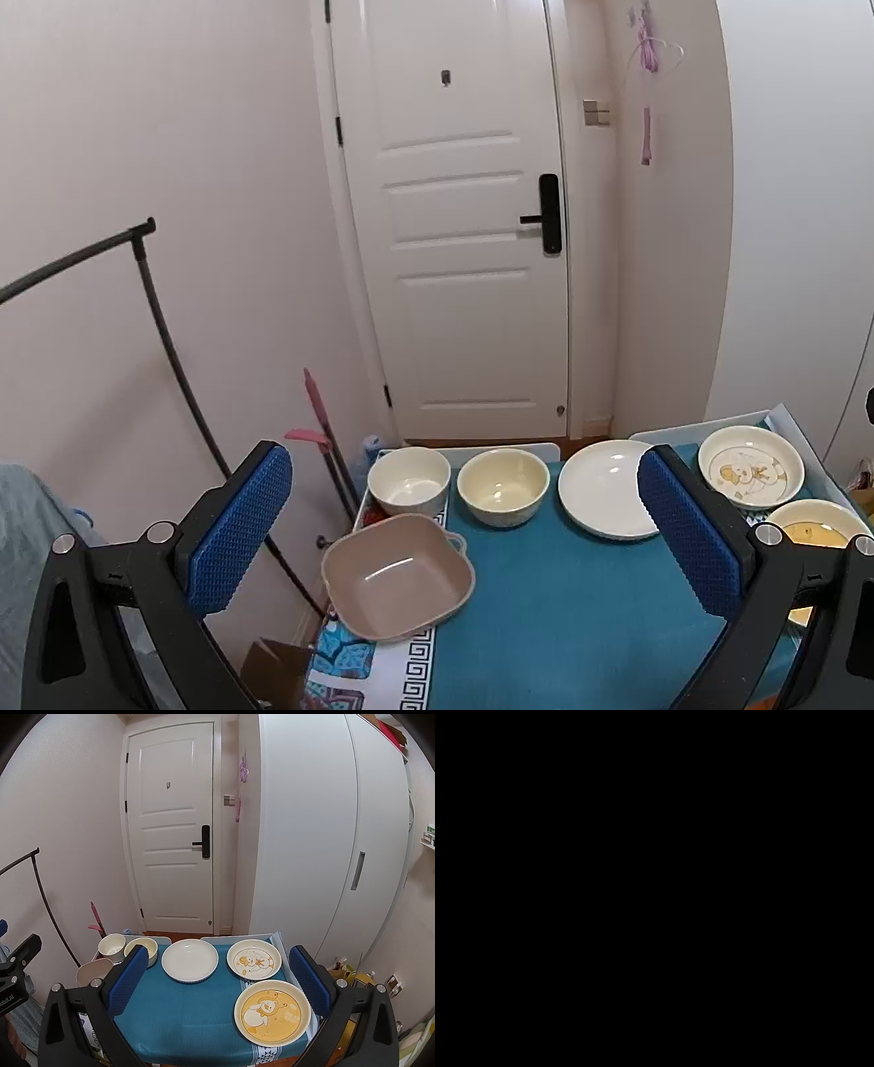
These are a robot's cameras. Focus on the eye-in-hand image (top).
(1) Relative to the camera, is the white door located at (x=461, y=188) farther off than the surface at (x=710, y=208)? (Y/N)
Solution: Y
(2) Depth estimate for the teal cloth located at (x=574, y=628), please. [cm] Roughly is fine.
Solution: I'd estimate 31 centimetres.
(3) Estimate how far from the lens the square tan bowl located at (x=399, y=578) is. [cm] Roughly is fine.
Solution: The square tan bowl located at (x=399, y=578) sits about 40 centimetres away.
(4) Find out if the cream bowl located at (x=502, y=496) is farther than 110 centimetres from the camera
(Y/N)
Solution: N
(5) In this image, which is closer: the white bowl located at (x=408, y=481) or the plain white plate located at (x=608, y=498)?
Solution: It looks like the plain white plate is nearer.
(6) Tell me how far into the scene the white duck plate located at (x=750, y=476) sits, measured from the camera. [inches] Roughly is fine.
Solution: Its depth is about 16 inches.
